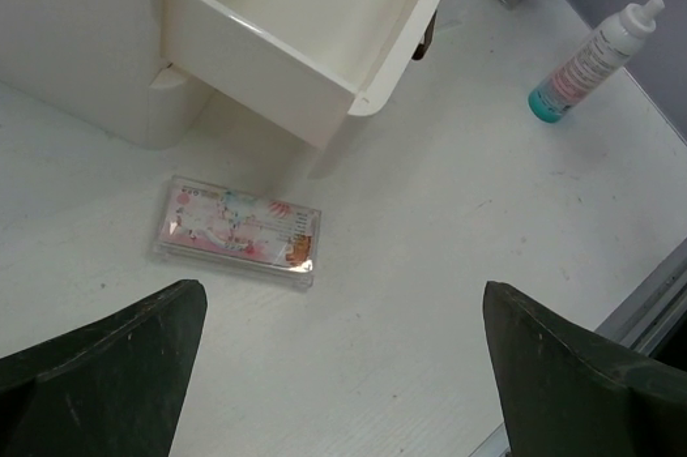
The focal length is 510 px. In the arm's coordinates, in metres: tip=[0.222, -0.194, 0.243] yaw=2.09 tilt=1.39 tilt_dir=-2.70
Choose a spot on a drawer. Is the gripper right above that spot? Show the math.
Drawer: pixel (304, 28)
Going straight down, the gripper lands at: (225, 410)
Offset right in the picture ≈ 0.012 m
Offset up in the picture ≈ 0.260 m
Picture right, in the arm's axes = (cos(yaw), sin(yaw)) = (cos(2.09), sin(2.09)) = (-0.496, 0.868)
Picture up, in the arm's axes = (-sin(yaw), cos(yaw)) = (-0.868, -0.496)
Move = offset right * picture right + offset up * picture up = 0.012 * (-0.496, 0.868) + 0.260 * (-0.868, -0.496) = (-0.232, -0.119) m
Target = tip + move = (0.222, -0.194) + (-0.232, -0.119) = (-0.010, -0.313) m
Length of the move = sqrt((-0.232)^2 + (-0.119)^2) = 0.261 m
Lined up (within 0.02 m)? 0.261 >= 0.02, so no
